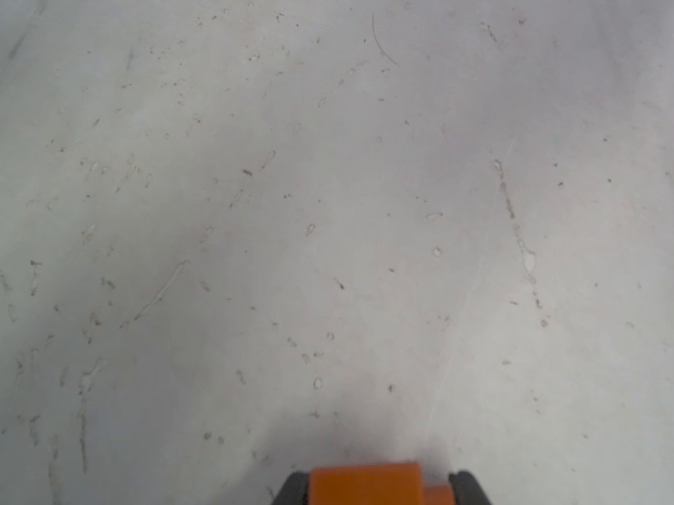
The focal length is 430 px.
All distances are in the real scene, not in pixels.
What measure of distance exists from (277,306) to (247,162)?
0.052m

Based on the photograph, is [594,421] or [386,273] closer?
[594,421]

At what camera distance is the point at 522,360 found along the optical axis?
0.351 feet

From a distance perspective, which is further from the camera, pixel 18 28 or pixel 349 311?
pixel 18 28

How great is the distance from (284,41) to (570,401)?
0.524ft

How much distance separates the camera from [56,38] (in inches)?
7.77

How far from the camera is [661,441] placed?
94mm

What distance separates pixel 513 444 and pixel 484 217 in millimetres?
61

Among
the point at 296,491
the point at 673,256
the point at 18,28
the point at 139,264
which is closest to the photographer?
the point at 296,491

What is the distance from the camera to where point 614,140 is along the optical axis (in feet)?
0.441

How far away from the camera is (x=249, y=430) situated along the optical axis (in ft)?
0.361

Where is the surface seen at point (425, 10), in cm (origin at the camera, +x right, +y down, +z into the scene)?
(3.8, -9.5, 17.7)

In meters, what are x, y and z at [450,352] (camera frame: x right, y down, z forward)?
(0.031, 0.025, 0.111)

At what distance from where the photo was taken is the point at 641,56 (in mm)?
150

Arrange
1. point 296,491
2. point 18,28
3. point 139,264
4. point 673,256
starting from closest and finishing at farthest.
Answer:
1. point 296,491
2. point 673,256
3. point 139,264
4. point 18,28

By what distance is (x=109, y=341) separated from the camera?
12.7 cm

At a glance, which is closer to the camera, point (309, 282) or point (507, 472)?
point (507, 472)

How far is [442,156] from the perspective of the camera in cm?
14.1

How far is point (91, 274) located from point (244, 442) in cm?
7.0

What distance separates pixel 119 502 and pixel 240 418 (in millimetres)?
31

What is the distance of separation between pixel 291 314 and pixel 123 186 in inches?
2.99

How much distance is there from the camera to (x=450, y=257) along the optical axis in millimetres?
124

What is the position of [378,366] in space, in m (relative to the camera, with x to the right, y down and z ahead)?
(0.011, 0.028, 0.112)
